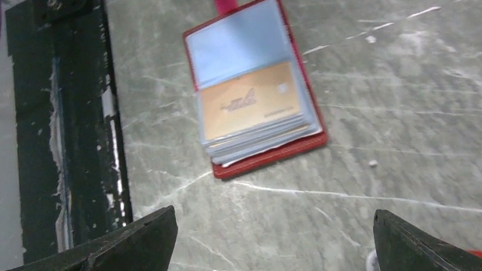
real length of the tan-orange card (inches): 3.4
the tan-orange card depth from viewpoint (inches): 11.4
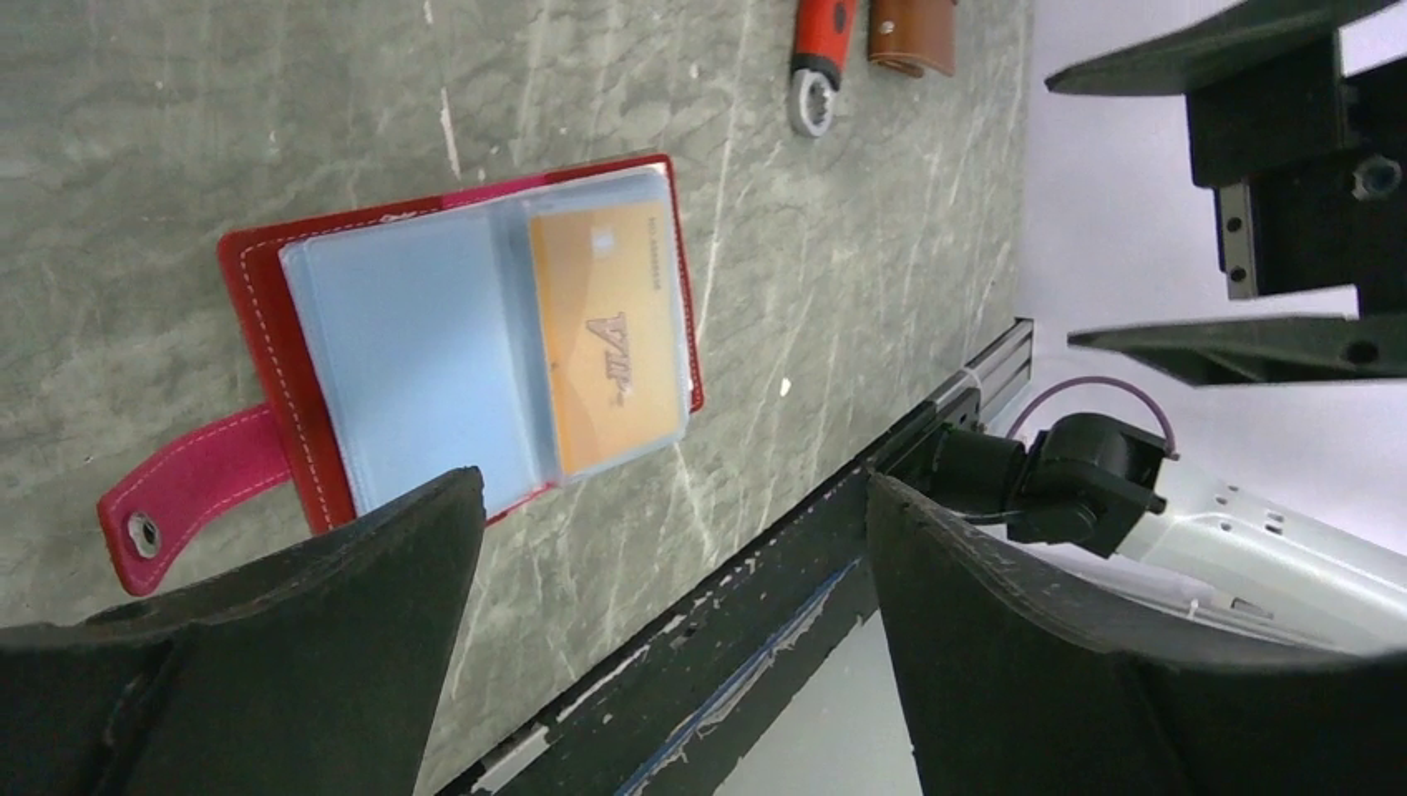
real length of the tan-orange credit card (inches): 3.3
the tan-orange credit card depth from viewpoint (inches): 9.3
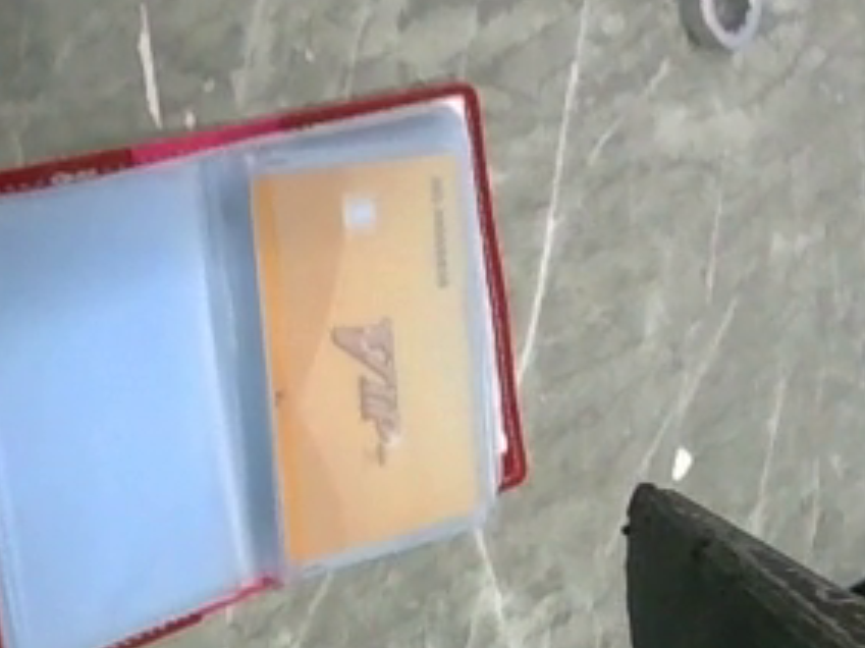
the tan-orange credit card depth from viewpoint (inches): 11.5
